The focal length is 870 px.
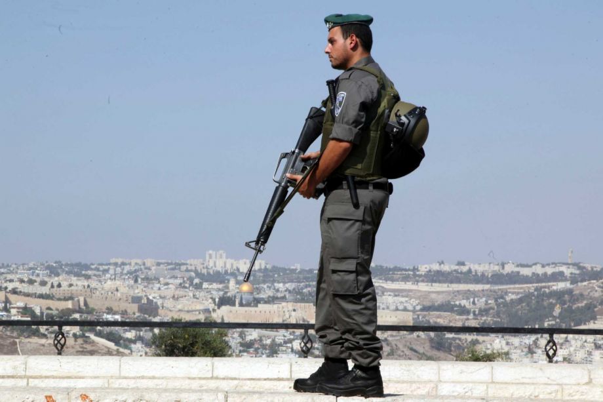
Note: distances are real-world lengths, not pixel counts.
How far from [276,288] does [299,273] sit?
5125 mm

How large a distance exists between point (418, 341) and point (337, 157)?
32249mm

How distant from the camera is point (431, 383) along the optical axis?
745 centimetres

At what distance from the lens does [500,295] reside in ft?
158

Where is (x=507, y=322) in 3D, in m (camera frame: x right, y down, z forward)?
(9.13, 5.37, 38.59)

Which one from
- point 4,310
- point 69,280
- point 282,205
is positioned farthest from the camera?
point 69,280

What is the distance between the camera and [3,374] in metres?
7.63

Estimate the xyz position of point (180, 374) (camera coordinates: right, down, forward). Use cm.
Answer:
(-105, 151, 760)

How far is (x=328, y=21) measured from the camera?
522 centimetres

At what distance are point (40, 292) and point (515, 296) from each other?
981 inches

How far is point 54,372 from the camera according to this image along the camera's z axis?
759cm

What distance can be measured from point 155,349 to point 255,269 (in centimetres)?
2202

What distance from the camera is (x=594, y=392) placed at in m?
7.31

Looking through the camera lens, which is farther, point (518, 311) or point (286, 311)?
point (518, 311)

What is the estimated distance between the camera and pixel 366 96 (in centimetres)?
492

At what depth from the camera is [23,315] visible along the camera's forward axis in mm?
33844

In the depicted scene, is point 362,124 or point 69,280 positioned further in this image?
point 69,280

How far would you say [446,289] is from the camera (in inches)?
1993

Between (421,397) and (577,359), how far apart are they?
1549 cm

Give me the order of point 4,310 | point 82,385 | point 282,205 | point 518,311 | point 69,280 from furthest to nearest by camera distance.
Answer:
point 69,280, point 518,311, point 4,310, point 82,385, point 282,205

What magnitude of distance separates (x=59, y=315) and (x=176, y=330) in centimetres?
1203

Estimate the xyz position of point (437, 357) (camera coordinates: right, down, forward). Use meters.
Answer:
(4.71, 5.41, 30.20)
